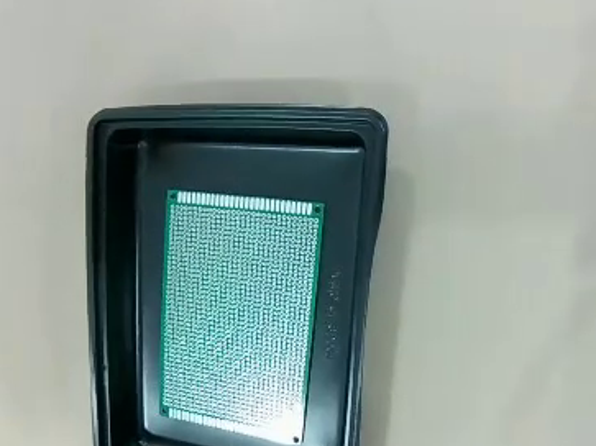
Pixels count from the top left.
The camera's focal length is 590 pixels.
Length of the BCB at (238, 314) (longest side)? -> 119 millimetres.
What distance is the ESD tray at (112, 389) from the camera at? -> 287 millimetres.
Work out whether the BCB at (238, 314) or the table at (526, 43) is the more distant one. -> The BCB.
